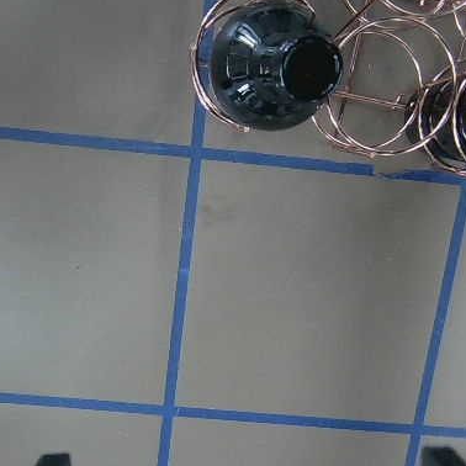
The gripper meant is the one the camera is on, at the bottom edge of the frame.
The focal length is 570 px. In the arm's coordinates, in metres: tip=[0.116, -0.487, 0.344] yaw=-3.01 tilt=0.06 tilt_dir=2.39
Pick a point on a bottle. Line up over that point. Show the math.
Bottle: pixel (275, 67)
Spot straight below the gripper: (200, 257)
Offset right in the picture ≈ 0.026 m
Offset up in the picture ≈ 0.121 m
Picture right, in the arm's axes = (cos(yaw), sin(yaw)) = (cos(-3.01), sin(-3.01)) = (-0.991, -0.131)
Picture up, in the arm's axes = (-sin(yaw), cos(yaw)) = (0.131, -0.991)
Move = offset right × picture right + offset up × picture up = 0.026 × (-0.991, -0.131) + 0.121 × (0.131, -0.991) = (-0.010, -0.123) m
Target = tip + move = (0.116, -0.487) + (-0.010, -0.123) = (0.106, -0.610) m
Length of the move = √((-0.010)² + (-0.123)²) = 0.123 m
Lined up before the move (within 0.02 m)? 0.123 ≥ 0.02, so no
